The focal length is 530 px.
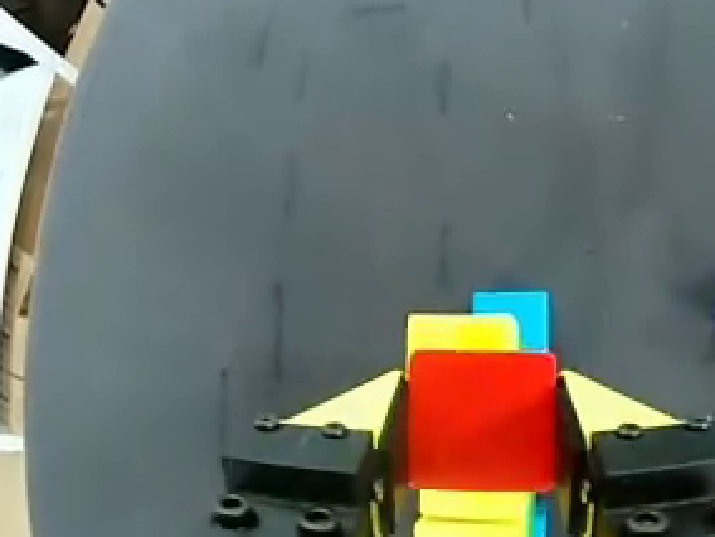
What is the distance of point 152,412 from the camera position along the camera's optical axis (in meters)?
0.29

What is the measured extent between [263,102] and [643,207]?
217 millimetres

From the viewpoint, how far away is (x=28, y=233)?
150.0 centimetres

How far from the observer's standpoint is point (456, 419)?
10.5 centimetres

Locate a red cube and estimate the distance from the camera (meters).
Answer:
(482, 422), 0.103 meters

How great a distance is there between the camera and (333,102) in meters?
0.28

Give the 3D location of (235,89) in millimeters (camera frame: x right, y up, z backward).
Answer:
(-79, 106, -308)

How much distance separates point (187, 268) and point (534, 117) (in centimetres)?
20.6

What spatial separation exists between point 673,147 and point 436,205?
120mm

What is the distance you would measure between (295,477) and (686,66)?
10.30 inches

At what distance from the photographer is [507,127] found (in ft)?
0.81

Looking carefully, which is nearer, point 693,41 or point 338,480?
point 338,480

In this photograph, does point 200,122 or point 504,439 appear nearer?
point 504,439

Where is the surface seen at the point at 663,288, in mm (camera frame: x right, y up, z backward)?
(134, -13, -208)

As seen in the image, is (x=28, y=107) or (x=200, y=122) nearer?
(x=200, y=122)

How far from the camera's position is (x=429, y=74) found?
266 millimetres

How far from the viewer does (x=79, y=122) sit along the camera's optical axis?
0.36 meters

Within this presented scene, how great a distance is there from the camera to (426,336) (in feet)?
0.50
